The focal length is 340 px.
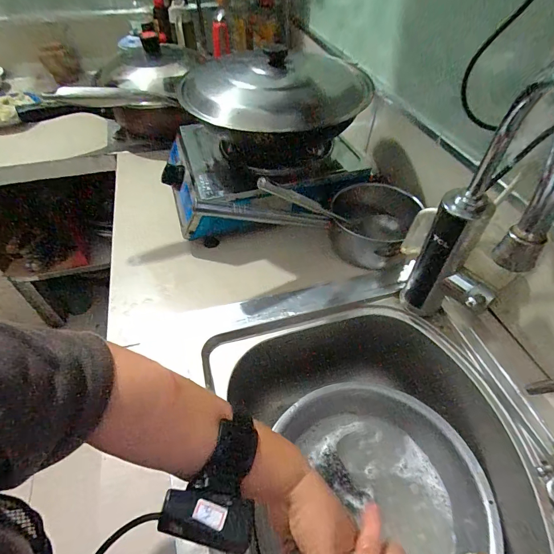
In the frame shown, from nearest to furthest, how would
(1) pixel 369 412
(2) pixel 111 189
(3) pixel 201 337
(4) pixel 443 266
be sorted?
(4) pixel 443 266 < (3) pixel 201 337 < (1) pixel 369 412 < (2) pixel 111 189

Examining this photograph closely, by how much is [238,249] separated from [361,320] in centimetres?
25.4

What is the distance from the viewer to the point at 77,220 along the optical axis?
3.468 feet

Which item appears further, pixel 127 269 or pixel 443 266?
pixel 127 269

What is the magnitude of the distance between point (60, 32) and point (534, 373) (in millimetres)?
1484

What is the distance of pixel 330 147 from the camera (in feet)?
2.150

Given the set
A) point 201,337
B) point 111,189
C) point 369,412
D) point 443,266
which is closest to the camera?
point 443,266

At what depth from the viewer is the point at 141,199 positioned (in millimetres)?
1001

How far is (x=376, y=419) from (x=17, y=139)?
4.837 ft

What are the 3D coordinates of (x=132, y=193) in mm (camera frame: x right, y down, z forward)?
(-419, -242, 987)

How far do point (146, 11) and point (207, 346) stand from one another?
3.749 feet

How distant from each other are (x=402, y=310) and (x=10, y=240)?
1146 millimetres

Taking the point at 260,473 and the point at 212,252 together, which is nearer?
the point at 260,473

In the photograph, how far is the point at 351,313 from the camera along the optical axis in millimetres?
560

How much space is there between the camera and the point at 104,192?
0.983 meters

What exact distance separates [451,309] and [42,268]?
47.71 inches

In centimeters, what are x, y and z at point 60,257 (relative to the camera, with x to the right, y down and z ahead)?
(-72.5, -6.6, 114.1)

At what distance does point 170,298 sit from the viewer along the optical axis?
569mm

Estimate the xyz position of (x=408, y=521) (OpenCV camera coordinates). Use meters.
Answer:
(0.196, 0.363, 0.506)

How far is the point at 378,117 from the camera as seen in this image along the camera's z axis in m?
0.754

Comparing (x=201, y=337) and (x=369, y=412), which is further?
(x=369, y=412)

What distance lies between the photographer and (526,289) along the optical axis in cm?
47.0

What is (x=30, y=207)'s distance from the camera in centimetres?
97.9
